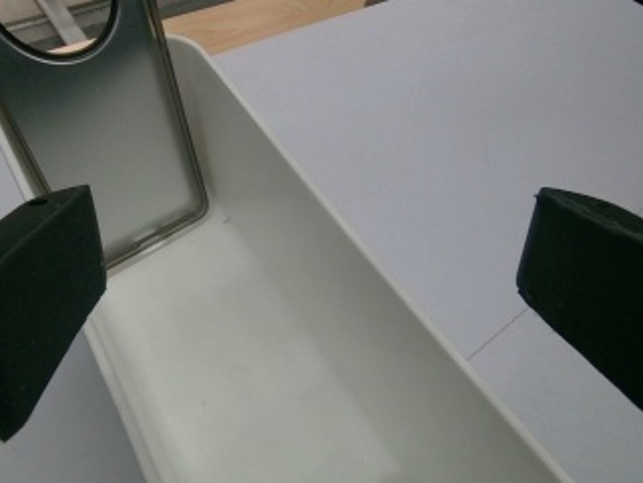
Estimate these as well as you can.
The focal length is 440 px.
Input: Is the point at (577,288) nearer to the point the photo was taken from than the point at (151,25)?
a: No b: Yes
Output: b: Yes
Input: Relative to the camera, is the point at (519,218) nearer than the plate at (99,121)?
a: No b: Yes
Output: a: No
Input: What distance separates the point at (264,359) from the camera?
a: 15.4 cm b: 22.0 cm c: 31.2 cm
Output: b: 22.0 cm
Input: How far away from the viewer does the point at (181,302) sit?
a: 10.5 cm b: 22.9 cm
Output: b: 22.9 cm
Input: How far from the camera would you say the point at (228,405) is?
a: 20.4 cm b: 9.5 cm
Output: a: 20.4 cm
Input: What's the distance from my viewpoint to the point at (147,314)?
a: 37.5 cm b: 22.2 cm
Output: b: 22.2 cm
